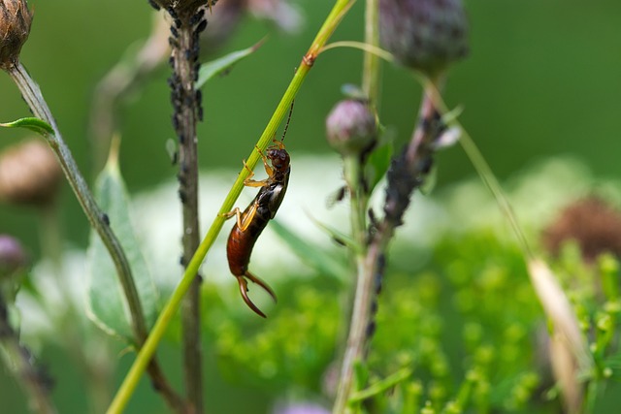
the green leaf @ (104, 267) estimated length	2 centimetres
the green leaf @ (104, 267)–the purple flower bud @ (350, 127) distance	3 centimetres
